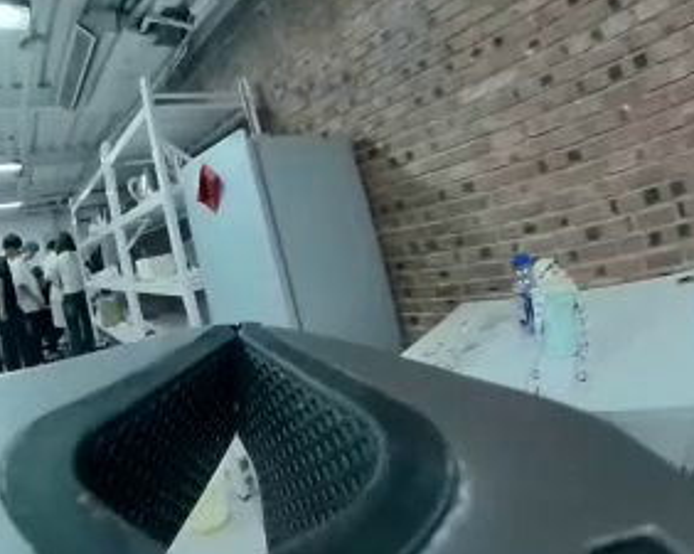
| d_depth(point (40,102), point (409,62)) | 1.00 meters. |
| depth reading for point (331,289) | 1.34 meters. |
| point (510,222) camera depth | 1.27 meters. |
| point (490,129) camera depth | 1.19 meters. |
